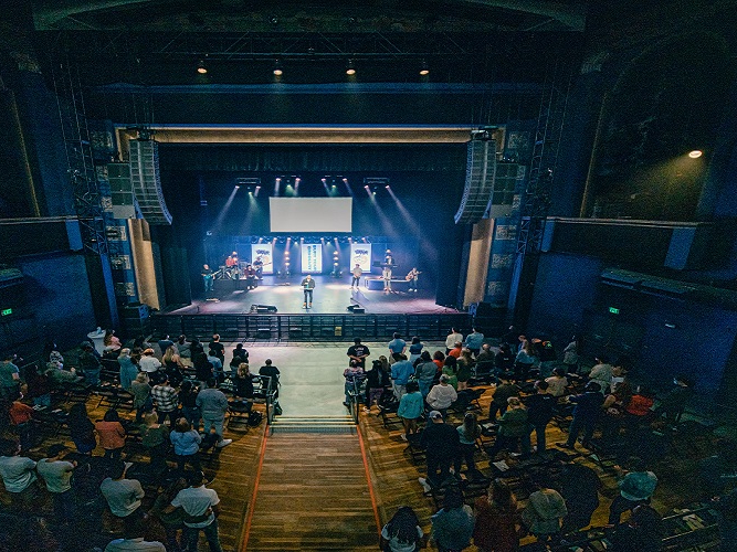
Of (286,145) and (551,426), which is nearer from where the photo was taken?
(551,426)

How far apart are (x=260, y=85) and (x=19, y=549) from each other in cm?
1204

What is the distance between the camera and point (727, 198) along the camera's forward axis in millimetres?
9422

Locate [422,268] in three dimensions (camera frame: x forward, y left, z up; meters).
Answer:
(18.10, -2.44, 0.37)

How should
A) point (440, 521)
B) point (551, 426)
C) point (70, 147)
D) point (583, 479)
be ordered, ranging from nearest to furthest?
point (440, 521), point (583, 479), point (551, 426), point (70, 147)

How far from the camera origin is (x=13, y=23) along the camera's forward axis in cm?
814

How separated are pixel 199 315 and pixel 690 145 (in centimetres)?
1561

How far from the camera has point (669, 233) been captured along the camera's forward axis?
998 centimetres

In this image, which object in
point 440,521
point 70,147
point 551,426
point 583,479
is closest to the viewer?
point 440,521

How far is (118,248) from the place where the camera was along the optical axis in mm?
11379

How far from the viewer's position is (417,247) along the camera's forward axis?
1837 centimetres

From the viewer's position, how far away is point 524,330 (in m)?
14.0

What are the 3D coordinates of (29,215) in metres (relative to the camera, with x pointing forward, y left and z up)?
(9.19, 11.04, 1.96)

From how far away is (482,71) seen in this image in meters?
11.7

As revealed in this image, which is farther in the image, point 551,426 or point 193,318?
point 193,318

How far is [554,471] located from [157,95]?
14.4m

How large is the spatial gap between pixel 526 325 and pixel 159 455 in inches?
503

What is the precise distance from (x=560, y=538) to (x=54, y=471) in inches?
270

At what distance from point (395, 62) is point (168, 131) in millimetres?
8186

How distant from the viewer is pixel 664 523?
5.76 meters

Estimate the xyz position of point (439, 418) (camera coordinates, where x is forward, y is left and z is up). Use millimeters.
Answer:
(5441, -974, -2177)

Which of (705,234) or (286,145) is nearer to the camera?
(705,234)

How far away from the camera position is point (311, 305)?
1539 cm
